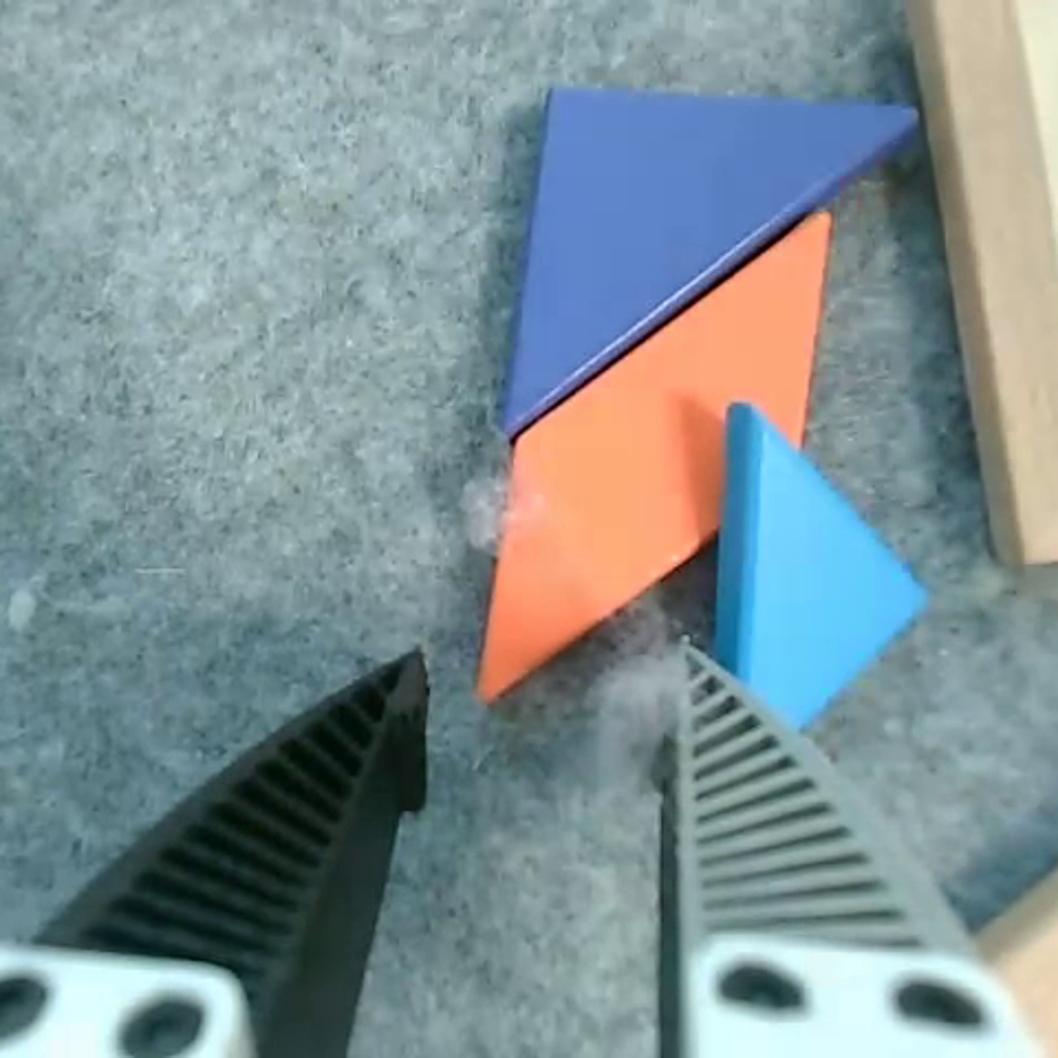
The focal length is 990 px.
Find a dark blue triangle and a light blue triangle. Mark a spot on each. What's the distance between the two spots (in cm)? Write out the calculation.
Dark blue triangle: at (673, 223), depth ~ 12.7 cm
Light blue triangle: at (803, 578), depth ~ 11.5 cm
Difference across the image ~ 4.6 cm
Depth difference = 12.7 - 11.5 = 1.2 cm
Distance = sqrt(difference across the image**2 + depth difference**2) = sqrt(4.6**2 + 1.2**2) = 4.8 cm
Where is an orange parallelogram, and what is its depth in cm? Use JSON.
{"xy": [640, 519], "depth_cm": 12.4}
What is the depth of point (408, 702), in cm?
11.6
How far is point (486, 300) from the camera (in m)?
0.14
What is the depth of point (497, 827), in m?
0.13
